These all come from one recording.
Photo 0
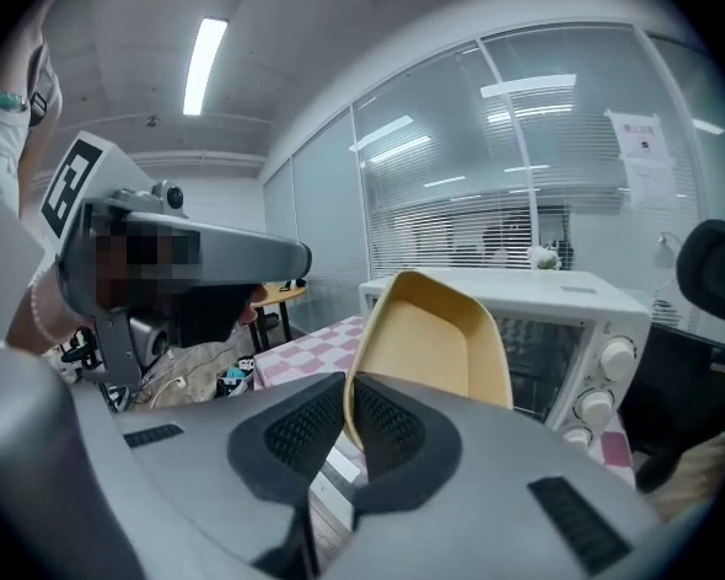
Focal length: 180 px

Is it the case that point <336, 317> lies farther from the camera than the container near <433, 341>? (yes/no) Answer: yes
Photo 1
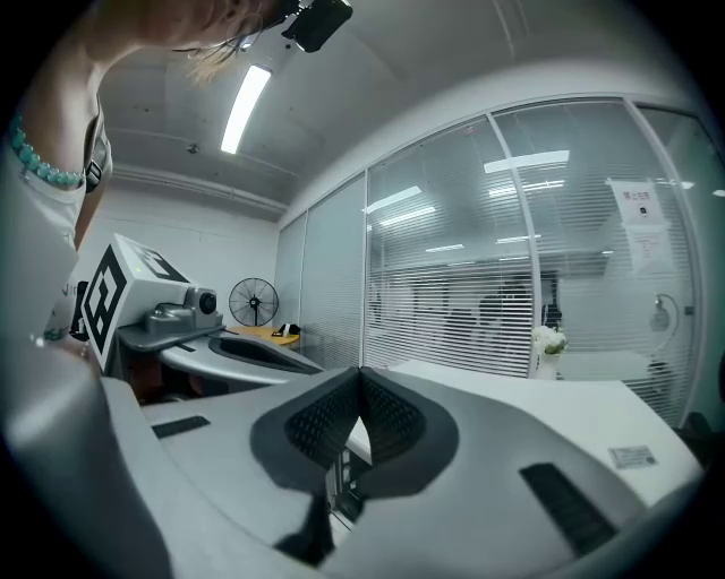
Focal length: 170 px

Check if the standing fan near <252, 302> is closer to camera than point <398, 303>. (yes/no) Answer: no
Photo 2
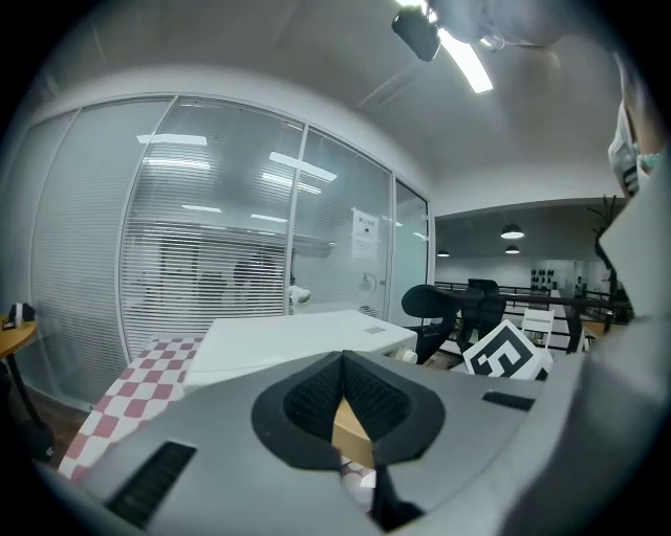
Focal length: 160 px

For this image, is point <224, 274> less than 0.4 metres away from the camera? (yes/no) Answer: no
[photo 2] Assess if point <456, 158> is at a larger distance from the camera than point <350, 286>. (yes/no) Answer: yes
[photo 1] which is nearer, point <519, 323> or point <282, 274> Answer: Point <519, 323>, by the look of it.
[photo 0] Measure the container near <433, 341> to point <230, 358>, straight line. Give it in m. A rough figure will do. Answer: 2.5 metres
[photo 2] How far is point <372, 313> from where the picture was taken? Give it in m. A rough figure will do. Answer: Point <372, 313> sits about 1.5 metres away.
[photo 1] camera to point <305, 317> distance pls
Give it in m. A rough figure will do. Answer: 1.9 metres or so.
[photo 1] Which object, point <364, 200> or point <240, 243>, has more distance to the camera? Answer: Point <240, 243>, I'd say.
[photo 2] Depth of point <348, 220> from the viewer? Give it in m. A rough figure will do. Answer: I'd estimate 1.3 metres.
